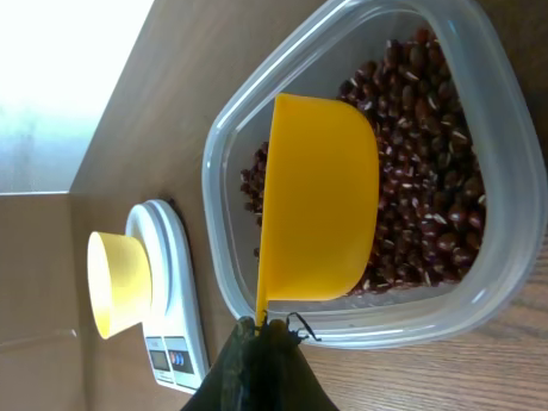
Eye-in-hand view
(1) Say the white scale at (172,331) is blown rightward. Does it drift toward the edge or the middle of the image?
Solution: the middle
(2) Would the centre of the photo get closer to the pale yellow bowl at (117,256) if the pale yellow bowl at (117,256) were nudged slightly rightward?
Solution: yes
